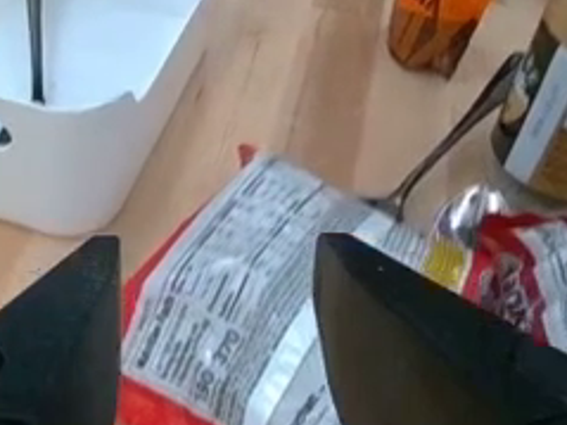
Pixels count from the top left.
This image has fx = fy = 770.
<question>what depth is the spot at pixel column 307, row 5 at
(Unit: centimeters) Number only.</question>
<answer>48</answer>
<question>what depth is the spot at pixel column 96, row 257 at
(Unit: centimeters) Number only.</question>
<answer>9</answer>
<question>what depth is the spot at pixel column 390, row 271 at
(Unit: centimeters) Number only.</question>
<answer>10</answer>
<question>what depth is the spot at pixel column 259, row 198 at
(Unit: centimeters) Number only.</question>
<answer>30</answer>
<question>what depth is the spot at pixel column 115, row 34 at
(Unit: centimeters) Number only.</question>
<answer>43</answer>
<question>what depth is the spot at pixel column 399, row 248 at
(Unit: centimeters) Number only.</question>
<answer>30</answer>
